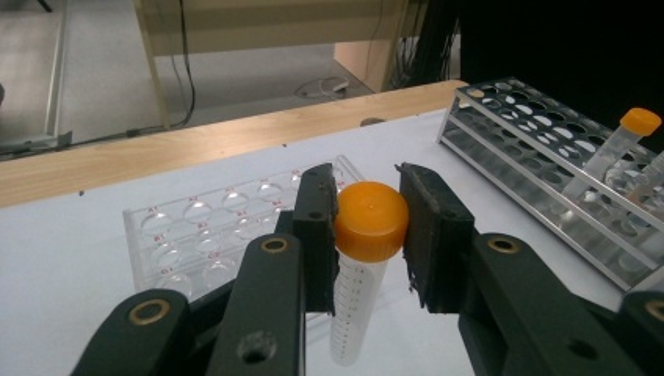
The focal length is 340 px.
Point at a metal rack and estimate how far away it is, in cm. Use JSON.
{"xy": [523, 138], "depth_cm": 32.2}
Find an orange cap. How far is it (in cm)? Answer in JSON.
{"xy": [639, 121], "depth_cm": 24.4}
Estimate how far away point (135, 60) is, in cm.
199.7
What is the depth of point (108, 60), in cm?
196.5
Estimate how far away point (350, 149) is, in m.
0.396
